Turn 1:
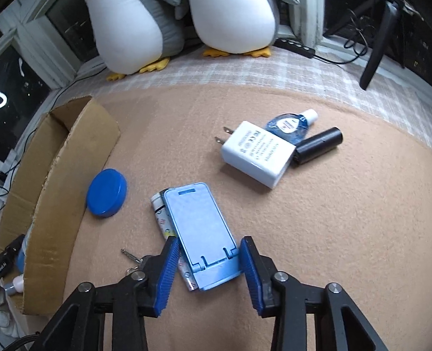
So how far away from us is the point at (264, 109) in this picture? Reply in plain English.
Maybe 17.7 centimetres.
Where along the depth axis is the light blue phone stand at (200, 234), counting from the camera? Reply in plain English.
The depth is 12.0 centimetres.
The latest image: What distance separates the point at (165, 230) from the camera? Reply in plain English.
Around 13.1 centimetres.
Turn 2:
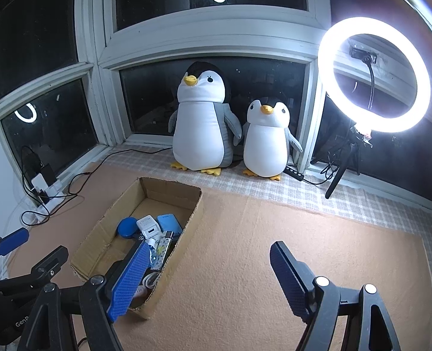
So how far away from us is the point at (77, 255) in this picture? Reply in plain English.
Depth: 24.1 centimetres.
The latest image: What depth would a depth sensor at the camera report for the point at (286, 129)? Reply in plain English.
It's 42.6 centimetres away.
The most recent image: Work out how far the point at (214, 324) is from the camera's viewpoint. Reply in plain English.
Its depth is about 21.3 centimetres.
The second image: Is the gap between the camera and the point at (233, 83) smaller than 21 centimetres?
no
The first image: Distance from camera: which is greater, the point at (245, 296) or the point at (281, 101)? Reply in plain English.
My answer is the point at (281, 101).
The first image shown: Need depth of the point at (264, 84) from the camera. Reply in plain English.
Its depth is about 19.9 centimetres.
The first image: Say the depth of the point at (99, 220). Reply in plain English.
Its depth is about 15.9 centimetres.
